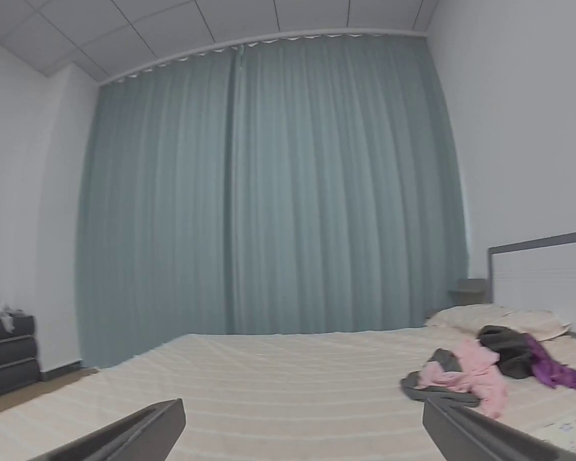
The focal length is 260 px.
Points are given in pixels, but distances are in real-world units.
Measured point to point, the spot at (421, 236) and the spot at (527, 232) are 0.756 metres apart.
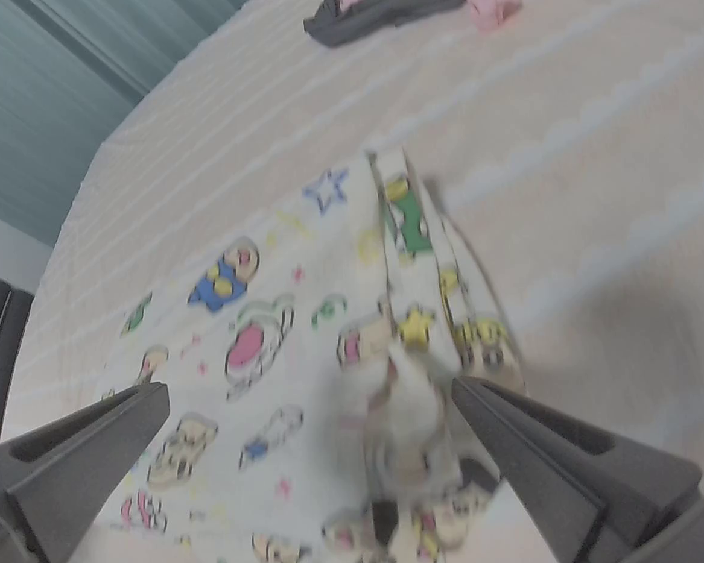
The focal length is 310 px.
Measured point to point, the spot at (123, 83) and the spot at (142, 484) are 1.710 metres apart.
